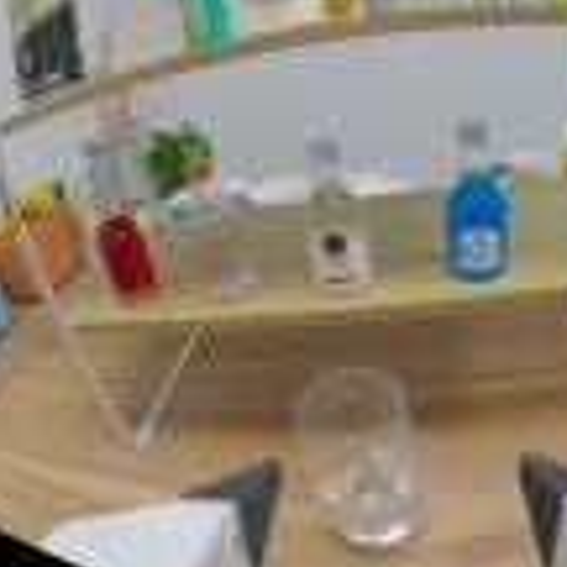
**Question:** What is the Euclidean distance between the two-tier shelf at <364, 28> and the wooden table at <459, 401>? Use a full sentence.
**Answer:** The real-world distance between the two-tier shelf at <364, 28> and the wooden table at <459, 401> is approximately 33.0 centimetres.

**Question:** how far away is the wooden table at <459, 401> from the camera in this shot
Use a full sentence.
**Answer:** Looking through the camera, the wooden table at <459, 401> is about 39.2 centimetres away.

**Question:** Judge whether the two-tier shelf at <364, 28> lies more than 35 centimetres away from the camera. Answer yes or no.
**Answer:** No.

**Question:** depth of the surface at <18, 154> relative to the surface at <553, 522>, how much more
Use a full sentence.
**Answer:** Compared with the surface at <553, 522>, the surface at <18, 154> is farther from the lens by 103.2 centimetres.

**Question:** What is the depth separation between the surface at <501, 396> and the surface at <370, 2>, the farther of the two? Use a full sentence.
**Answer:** The extra depth of the surface at <370, 2> over the surface at <501, 396> is 128.7 centimetres.

